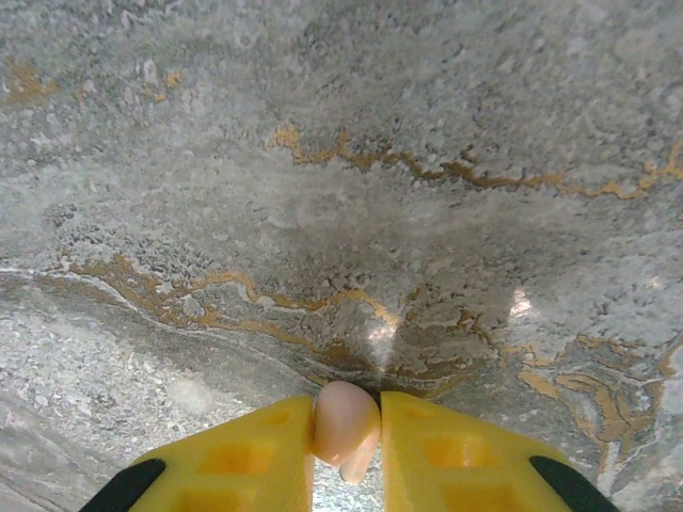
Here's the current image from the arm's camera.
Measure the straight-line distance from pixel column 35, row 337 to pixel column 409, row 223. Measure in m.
Just about 0.097m.
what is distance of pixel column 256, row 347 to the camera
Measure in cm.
9.1cm, roughly.
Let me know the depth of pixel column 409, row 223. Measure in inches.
I'd estimate 2.8in.
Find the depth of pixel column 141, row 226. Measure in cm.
About 8.0cm from the camera.
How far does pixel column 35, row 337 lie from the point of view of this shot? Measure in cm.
Pixel column 35, row 337 sits about 10.3cm away.
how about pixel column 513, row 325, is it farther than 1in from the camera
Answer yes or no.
Yes
